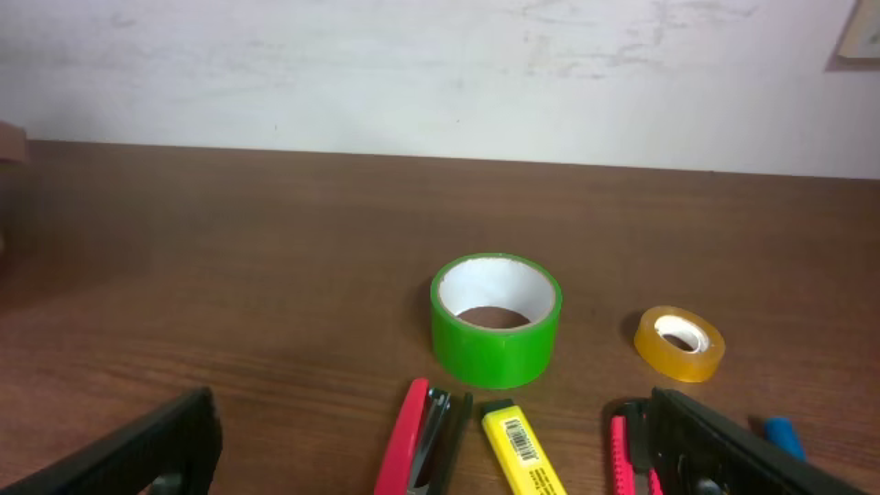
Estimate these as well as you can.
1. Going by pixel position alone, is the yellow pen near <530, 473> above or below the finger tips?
Below
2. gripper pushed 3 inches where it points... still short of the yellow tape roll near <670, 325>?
Yes
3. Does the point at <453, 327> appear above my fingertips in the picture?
Yes
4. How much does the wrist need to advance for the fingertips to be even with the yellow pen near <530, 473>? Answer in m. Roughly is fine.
0.09 metres
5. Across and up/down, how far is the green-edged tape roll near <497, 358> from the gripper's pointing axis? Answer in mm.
37 millimetres to the right / 109 millimetres down
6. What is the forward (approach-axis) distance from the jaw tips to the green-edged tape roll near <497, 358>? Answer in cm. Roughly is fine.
15 centimetres
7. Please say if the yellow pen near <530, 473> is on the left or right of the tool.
Right
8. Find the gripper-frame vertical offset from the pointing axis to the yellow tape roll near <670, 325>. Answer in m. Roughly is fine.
0.12 metres down
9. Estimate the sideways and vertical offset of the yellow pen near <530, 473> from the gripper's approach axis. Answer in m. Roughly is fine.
0.05 metres to the right / 0.13 metres down
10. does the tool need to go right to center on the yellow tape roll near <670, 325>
Yes
